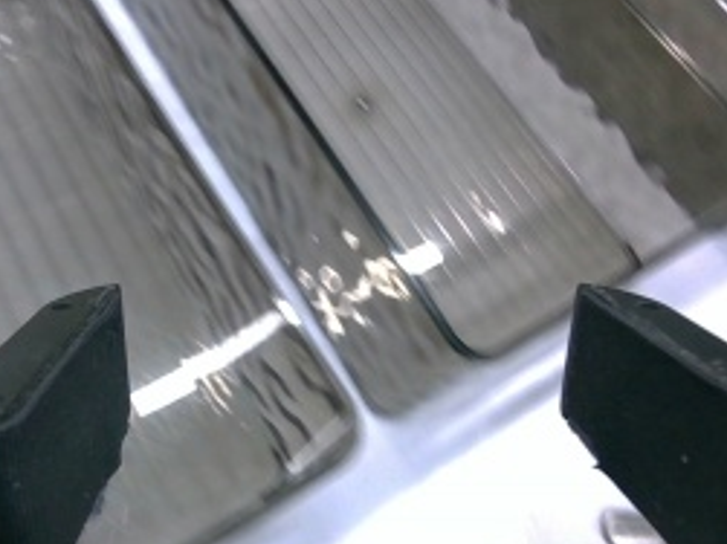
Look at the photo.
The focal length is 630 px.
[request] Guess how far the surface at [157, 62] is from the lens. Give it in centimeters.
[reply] about 27.1 centimeters
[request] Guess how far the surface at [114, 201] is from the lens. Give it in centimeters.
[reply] about 23.6 centimeters
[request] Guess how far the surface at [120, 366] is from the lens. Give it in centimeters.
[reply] about 9.1 centimeters
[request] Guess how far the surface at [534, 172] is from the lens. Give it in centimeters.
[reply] about 30.4 centimeters
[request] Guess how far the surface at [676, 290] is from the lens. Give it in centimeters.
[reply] about 30.0 centimeters
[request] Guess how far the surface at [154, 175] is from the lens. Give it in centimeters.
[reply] about 24.5 centimeters
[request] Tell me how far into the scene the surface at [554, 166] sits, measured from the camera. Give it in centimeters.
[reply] about 30.9 centimeters
